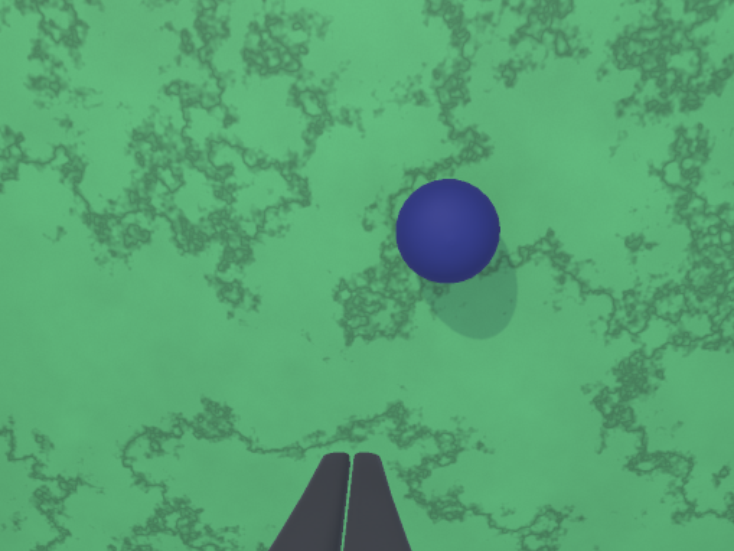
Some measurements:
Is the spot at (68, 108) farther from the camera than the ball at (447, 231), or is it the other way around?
The spot at (68, 108).

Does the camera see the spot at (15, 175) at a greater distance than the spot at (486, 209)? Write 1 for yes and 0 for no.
1

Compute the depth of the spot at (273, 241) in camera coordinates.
11.2 in.

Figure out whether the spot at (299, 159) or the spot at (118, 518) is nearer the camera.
The spot at (299, 159).

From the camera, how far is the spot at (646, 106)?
10.3 in.

